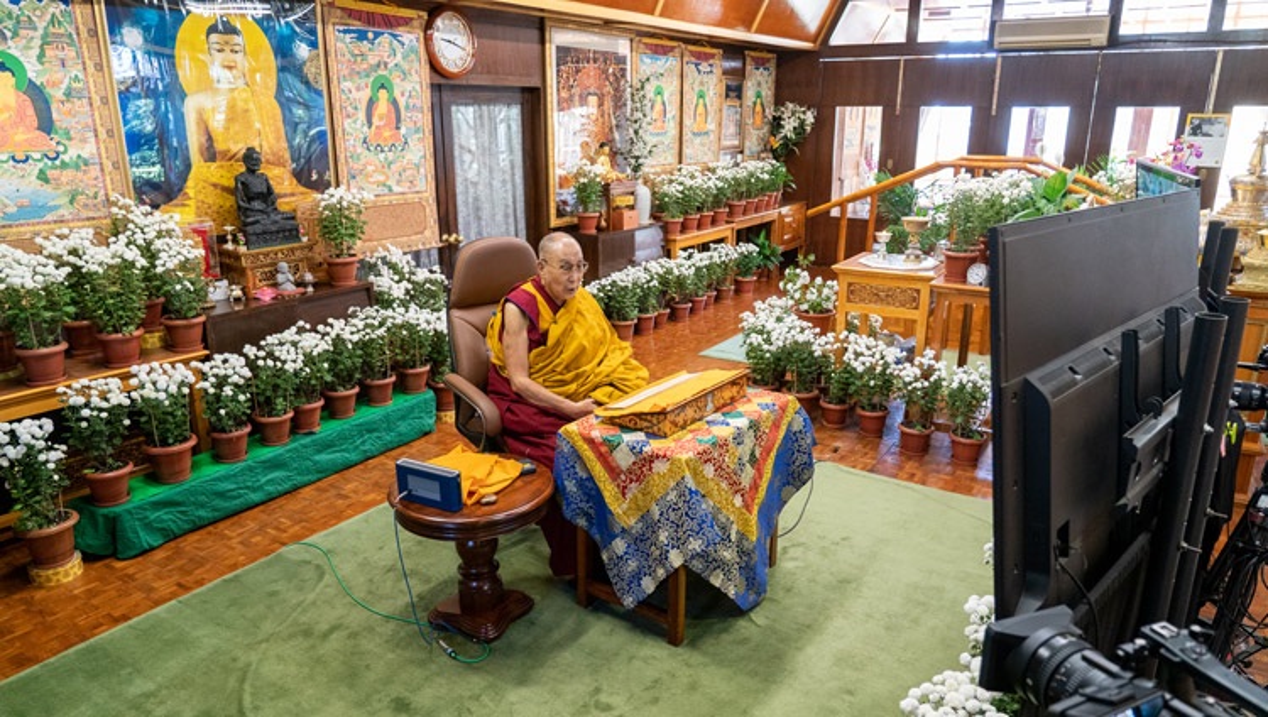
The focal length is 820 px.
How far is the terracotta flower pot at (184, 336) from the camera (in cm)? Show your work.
Opposite edges: (162, 323), (205, 322)
True span: about 20.4 cm
Span in pixels = sqrt((205 - 162)^2 + (323 - 322)^2) = 43 px
Distance = focal length * true span / span in pixels = 820 * 20.4 / 43 = 389.0 cm
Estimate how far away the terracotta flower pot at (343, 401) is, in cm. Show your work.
Opposite edges: (323, 393), (358, 393)
True span: about 19.0 cm
Span in pixels = 358 - 323 = 35 px
Distance = focal length * true span / span in pixels = 820 * 19.0 / 35 = 445.1 cm
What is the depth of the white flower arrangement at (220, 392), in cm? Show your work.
Opposite edges: (223, 353), (223, 432)
True span: about 37.4 cm
Span in pixels = 432 - 353 = 79 px
Distance = focal length * true span / span in pixels = 820 * 37.4 / 79 = 388.2 cm
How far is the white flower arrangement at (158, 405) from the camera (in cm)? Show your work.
Opposite edges: (162, 362), (162, 447)
True span: about 37.0 cm
Span in pixels = 447 - 362 = 85 px
Distance = focal length * true span / span in pixels = 820 * 37.0 / 85 = 356.9 cm
